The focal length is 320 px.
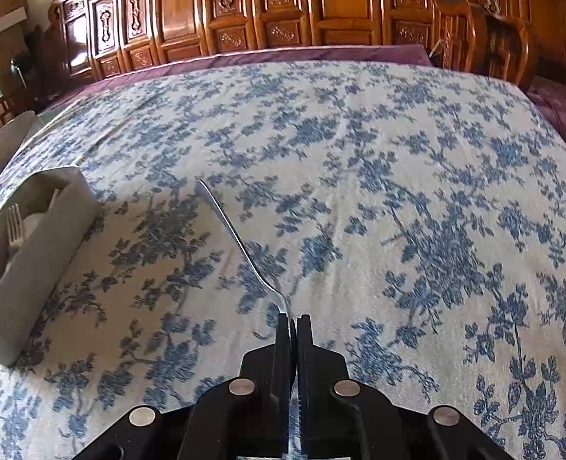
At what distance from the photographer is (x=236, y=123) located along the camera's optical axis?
15.29 inches

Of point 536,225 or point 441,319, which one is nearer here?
point 441,319

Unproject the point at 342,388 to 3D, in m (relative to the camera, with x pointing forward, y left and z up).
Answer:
(0.076, -0.016, -0.042)

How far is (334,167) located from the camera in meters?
0.295

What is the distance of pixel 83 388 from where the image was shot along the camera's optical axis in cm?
16.8

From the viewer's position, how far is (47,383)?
17.1cm

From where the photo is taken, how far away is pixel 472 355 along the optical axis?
15.5cm

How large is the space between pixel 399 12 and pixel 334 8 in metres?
0.239

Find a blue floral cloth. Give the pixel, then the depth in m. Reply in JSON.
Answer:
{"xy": [424, 219], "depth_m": 0.235}

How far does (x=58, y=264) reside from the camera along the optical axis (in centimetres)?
24.2

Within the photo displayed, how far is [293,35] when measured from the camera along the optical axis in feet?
3.480

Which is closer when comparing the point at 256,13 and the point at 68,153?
the point at 68,153

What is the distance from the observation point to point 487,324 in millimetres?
166

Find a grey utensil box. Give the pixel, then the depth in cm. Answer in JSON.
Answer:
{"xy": [53, 229], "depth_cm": 23.5}

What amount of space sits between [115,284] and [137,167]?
176 millimetres

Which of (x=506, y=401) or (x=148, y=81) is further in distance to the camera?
(x=148, y=81)

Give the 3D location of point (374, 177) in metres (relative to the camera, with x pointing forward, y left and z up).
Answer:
(0.278, -0.083, 0.049)

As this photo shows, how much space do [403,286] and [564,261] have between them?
0.503 feet

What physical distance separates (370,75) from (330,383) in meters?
0.509

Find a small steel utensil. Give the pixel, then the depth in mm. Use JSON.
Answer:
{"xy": [239, 240], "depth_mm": 246}
